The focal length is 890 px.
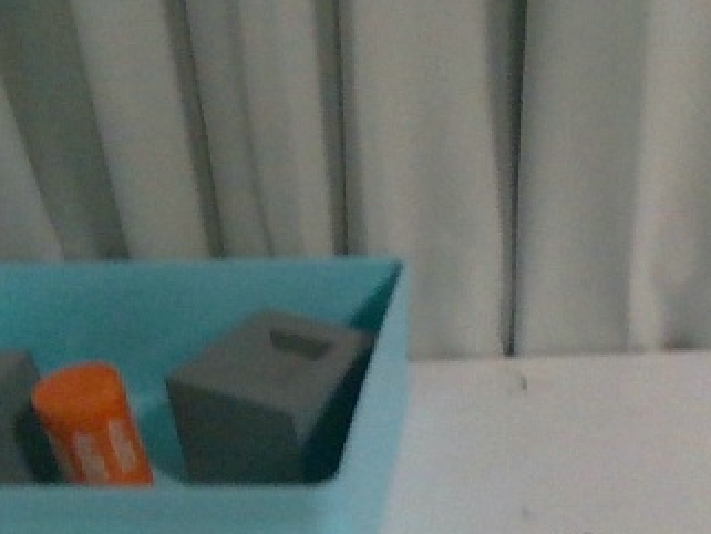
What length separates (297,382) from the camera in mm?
484

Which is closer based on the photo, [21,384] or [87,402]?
[87,402]

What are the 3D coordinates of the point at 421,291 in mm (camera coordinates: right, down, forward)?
(48, 18, 632)

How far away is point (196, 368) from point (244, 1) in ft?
0.696

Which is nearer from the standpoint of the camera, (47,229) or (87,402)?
(87,402)

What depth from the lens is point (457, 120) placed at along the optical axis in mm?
573

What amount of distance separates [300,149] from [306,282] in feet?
0.279

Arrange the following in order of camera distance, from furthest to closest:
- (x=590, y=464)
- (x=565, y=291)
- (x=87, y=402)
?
(x=565, y=291), (x=590, y=464), (x=87, y=402)

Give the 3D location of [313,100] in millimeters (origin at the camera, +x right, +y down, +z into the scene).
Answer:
(-24, -102, 571)

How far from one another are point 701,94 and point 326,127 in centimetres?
23.9

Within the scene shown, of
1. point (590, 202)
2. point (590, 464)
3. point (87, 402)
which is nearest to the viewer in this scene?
point (87, 402)

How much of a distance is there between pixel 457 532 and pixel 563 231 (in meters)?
0.222

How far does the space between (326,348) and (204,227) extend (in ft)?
0.515

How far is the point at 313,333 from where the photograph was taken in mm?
531

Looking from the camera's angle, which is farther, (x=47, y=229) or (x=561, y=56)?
(x=47, y=229)

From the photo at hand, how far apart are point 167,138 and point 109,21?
7.7 cm

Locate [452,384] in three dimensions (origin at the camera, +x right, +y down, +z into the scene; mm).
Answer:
(70, 84, 622)

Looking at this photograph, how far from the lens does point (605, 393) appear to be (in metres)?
0.594

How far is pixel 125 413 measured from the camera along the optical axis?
1.641 feet

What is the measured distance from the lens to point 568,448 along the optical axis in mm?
541

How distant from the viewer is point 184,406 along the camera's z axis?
0.501 meters

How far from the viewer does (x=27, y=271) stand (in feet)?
2.038

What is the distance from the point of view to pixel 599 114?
54.1 centimetres
